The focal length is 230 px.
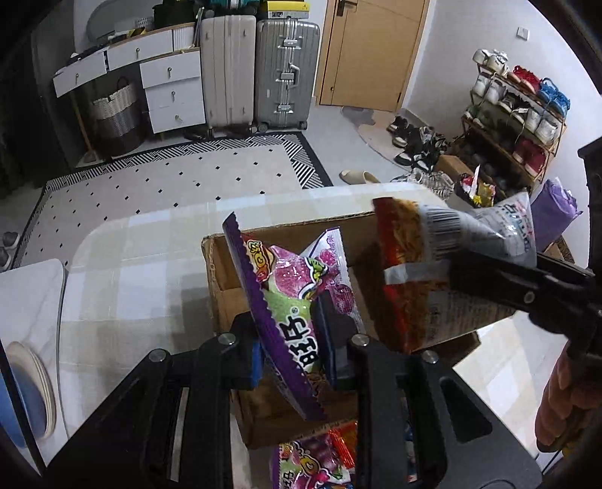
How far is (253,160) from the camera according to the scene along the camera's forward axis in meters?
1.29

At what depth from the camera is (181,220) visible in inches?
12.68

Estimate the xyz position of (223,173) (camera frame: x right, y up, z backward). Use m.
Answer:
(-0.396, 0.367, -1.197)

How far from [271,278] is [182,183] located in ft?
4.02

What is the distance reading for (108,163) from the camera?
1.22 meters

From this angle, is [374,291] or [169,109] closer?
[374,291]

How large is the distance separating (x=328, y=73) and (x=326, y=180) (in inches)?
53.93

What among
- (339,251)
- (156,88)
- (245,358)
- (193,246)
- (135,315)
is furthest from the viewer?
(156,88)

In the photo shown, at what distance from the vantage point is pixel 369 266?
29.8 centimetres

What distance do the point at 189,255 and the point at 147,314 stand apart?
0.10 meters

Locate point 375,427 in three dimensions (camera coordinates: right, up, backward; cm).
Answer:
(1.9, -4.6, -4.0)

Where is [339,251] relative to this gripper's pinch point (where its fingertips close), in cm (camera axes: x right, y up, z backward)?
(2.6, 2.8, -0.7)

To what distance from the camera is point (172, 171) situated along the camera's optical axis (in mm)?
1186

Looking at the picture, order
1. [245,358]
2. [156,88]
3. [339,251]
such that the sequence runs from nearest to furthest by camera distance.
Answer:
[245,358]
[339,251]
[156,88]

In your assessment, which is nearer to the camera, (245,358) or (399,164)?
(245,358)

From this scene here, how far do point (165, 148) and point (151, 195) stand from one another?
0.50 metres

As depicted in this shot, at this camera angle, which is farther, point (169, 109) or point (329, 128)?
point (329, 128)

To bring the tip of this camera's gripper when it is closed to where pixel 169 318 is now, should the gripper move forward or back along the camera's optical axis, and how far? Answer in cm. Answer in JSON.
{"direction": "forward", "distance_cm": 10.4}

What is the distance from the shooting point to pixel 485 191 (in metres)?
0.83

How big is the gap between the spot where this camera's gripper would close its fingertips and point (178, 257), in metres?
0.22

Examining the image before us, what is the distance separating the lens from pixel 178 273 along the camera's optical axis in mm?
272

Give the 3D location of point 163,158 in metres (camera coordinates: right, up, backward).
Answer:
(-0.860, 0.526, -1.260)

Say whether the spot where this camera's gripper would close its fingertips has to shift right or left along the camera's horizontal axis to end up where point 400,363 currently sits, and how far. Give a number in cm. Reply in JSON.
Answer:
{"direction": "right", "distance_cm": 3.8}

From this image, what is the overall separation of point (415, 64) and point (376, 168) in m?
1.73

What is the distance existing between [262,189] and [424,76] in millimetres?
2276

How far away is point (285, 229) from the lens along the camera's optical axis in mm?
215

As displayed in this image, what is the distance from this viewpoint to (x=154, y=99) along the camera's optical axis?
1116mm
